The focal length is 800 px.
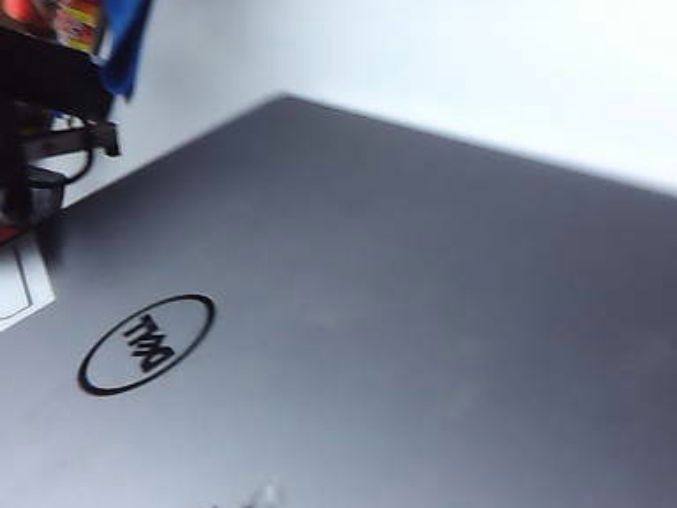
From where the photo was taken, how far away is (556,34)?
0.25 meters

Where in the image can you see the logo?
(147,343)

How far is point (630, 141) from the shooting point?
0.23 m

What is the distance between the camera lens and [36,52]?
36.1 cm

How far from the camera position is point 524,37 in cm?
26.4

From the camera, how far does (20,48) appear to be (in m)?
0.35

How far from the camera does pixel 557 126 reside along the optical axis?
246 mm

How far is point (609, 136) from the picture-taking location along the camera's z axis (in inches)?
9.11

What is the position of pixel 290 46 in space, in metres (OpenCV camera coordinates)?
(-0.025, -0.108, 0.411)

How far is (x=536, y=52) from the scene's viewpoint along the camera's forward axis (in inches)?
10.20

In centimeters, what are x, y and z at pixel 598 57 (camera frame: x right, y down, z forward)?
(7.7, -5.8, 23.9)
